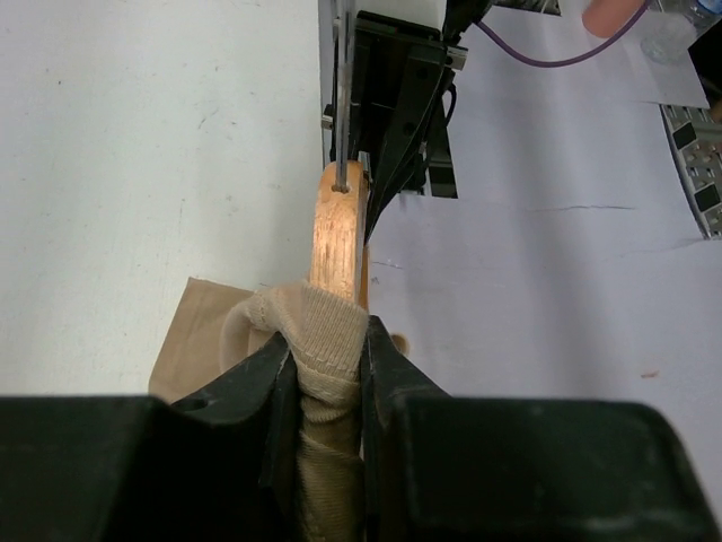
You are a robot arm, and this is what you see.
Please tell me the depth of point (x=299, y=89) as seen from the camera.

Roughly 56 centimeters.

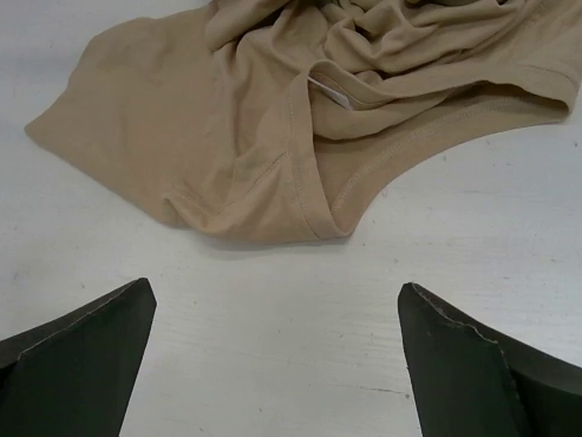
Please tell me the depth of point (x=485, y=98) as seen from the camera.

Roughly 32 centimeters.

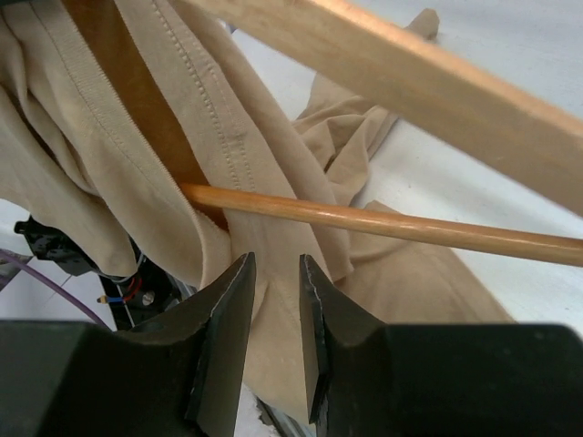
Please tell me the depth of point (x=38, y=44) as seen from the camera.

Roughly 15 centimeters.

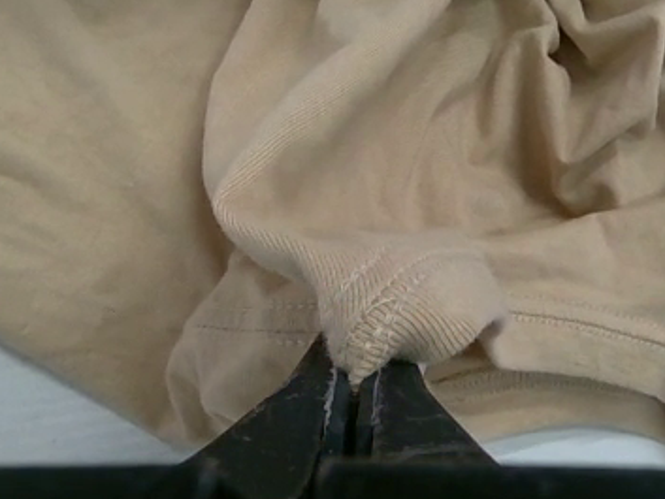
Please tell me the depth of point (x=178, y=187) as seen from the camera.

Roughly 24 centimeters.

